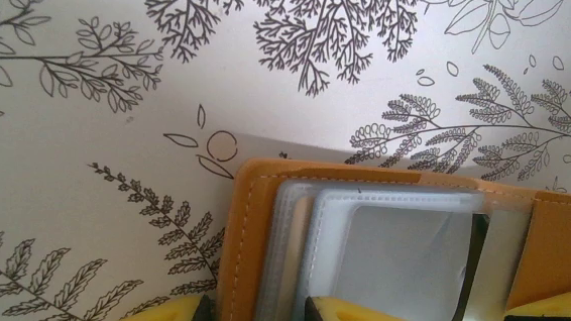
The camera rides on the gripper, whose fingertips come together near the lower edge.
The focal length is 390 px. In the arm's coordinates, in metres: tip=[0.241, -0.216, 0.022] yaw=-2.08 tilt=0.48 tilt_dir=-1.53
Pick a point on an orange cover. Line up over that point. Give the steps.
Orange cover: at (236, 250)
Spot straight below the gripper: (259, 314)
Offset right in the picture ≈ -0.005 m
Offset up in the picture ≈ 0.017 m
Picture right, in the arm's axes = (cos(yaw), sin(yaw)) = (cos(-2.08), sin(-2.08)) = (-0.487, -0.873)
Picture up, in the arm's axes = (-sin(yaw), cos(yaw)) = (0.873, -0.487)
Move = offset right · picture right + offset up · picture up = -0.005 · (-0.487, -0.873) + 0.017 · (0.873, -0.487) = (0.017, -0.004) m
Goal = tip + move = (0.241, -0.216) + (0.017, -0.004) = (0.258, -0.220) m
Distance to move = √(0.017² + (-0.004)²) = 0.017 m
Lined up to begin with (within 0.02 m)? 0.017 < 0.02, so yes
